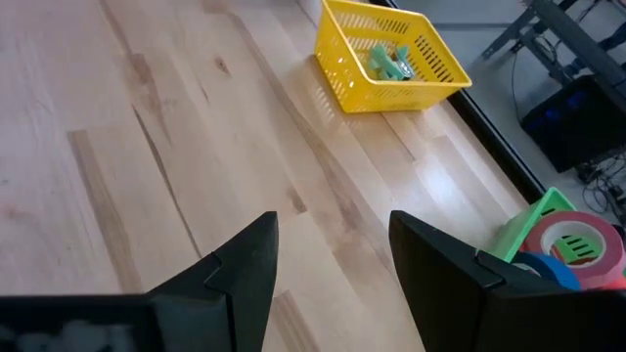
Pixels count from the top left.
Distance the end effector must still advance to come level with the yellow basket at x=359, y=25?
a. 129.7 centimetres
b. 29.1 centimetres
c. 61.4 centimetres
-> b. 29.1 centimetres
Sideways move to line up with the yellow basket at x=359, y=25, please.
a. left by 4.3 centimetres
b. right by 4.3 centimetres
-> b. right by 4.3 centimetres
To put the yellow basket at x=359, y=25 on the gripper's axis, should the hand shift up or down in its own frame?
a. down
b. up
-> b. up
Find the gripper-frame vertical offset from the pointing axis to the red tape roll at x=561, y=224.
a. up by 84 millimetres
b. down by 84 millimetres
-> b. down by 84 millimetres
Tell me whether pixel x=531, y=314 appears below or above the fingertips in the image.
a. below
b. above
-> a. below
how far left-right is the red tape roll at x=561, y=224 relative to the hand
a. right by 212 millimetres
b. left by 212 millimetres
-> a. right by 212 millimetres
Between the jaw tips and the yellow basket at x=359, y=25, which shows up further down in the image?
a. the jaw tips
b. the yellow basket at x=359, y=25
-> a. the jaw tips
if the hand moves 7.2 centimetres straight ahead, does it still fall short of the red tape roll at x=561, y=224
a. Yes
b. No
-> a. Yes
